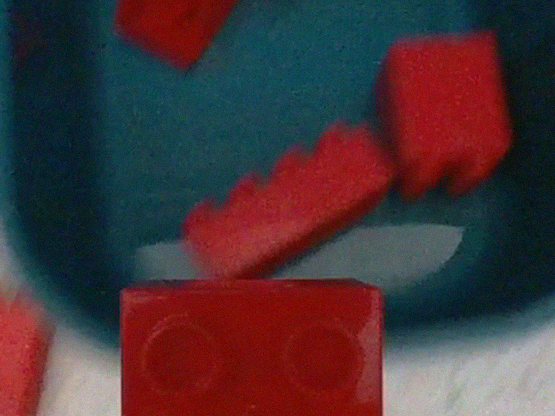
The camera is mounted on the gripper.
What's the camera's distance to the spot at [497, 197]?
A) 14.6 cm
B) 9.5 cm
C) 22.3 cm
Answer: C
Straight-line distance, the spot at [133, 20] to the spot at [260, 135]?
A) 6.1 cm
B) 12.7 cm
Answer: A
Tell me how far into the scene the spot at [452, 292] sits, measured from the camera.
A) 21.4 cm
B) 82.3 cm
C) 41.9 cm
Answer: A
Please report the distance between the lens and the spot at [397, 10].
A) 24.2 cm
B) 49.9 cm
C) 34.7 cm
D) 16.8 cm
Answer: A
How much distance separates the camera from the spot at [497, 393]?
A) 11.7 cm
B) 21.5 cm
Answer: B
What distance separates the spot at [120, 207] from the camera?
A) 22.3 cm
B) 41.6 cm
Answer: A
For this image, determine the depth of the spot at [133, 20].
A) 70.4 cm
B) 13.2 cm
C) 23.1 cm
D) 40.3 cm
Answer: C
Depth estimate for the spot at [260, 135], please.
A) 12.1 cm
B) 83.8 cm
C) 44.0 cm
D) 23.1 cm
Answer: D
